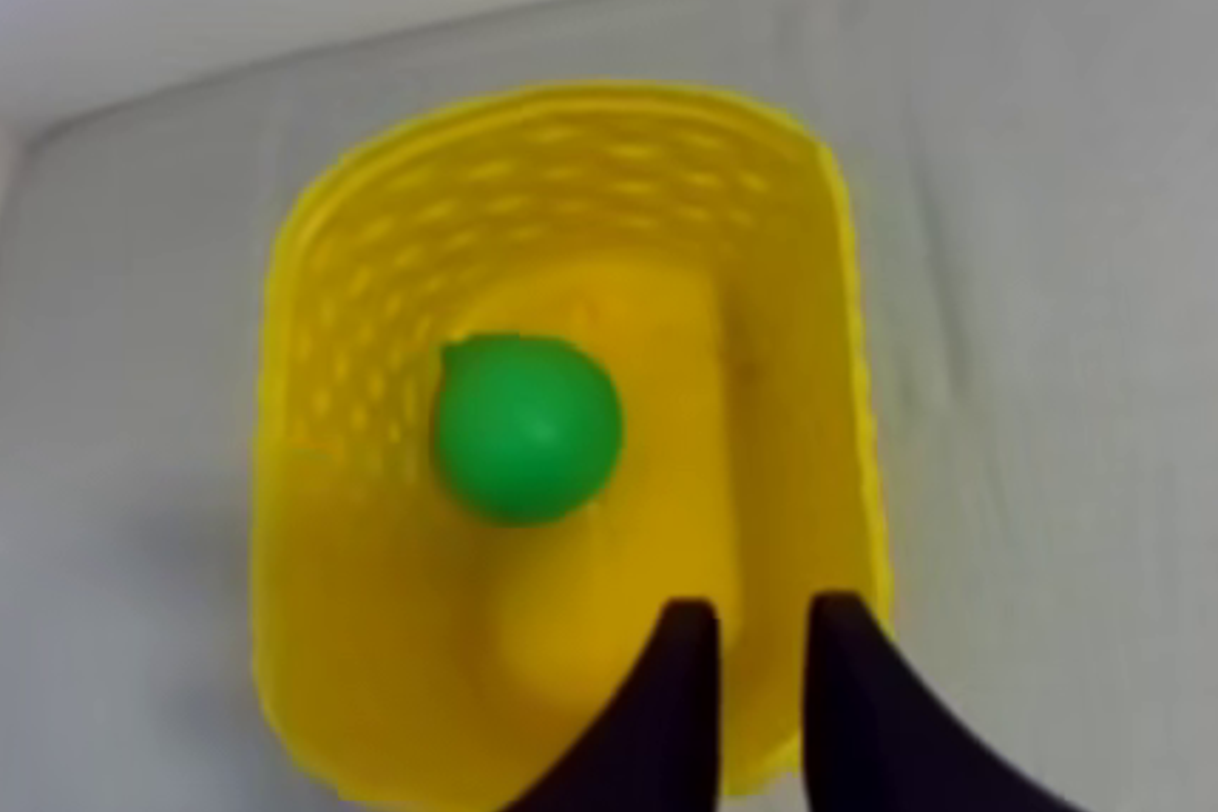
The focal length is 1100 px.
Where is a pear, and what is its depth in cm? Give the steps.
Location: (523, 427)
Opposite edges: (526, 336), (526, 523)
Span in pixels = 523 - 336 = 187 px
Real span ≈ 6.5 cm
Distance from the camera = focal length · real span / span in pixels = 1100 · 6.5 / 187 = 38.2 cm
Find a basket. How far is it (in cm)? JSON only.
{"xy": [325, 518], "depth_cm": 34.1}
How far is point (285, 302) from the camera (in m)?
0.324
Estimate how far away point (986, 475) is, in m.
0.426
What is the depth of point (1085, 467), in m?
0.423
